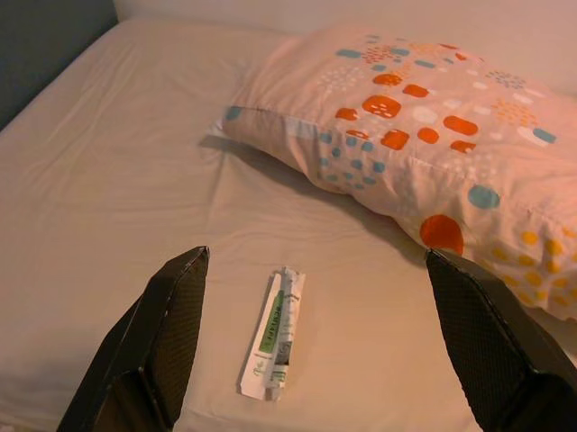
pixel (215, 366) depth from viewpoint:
16 in
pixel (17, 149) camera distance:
24 in
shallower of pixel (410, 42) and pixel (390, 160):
pixel (390, 160)
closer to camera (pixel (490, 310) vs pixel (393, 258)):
pixel (490, 310)
